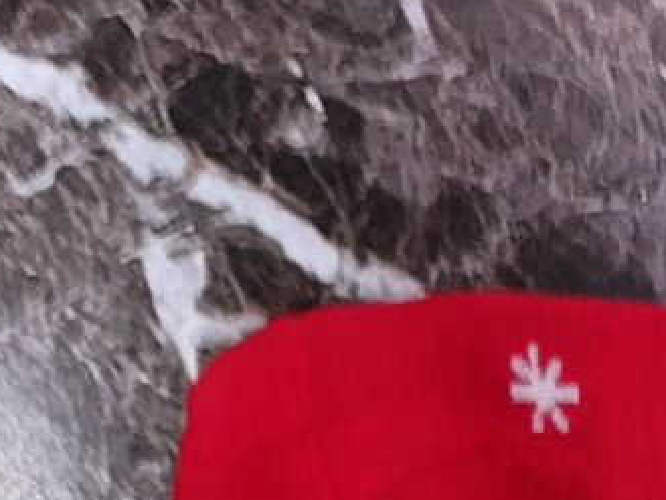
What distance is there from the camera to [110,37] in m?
0.097

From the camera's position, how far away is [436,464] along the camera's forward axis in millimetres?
88

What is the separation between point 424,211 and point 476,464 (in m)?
0.037

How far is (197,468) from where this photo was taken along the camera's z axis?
8.8 cm

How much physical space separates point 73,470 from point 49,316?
2.2cm

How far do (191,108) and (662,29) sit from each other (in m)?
0.083

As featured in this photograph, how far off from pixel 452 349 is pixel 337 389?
0.053 feet

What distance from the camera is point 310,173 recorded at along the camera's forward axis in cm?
9.9

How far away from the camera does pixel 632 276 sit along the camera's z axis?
0.106 m

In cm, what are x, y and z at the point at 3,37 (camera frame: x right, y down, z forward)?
(-5.0, -3.3, 9.5)

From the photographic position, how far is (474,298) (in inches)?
3.68

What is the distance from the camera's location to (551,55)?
0.107m

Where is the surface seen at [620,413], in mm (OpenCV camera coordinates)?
(42, 23, 93)

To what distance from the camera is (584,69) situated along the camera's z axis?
108 millimetres

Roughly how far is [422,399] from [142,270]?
1.67 inches

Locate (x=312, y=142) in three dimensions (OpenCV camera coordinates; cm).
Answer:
(-0.3, -1.6, 10.0)

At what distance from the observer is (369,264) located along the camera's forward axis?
0.099 metres

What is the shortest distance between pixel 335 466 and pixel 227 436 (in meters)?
0.015
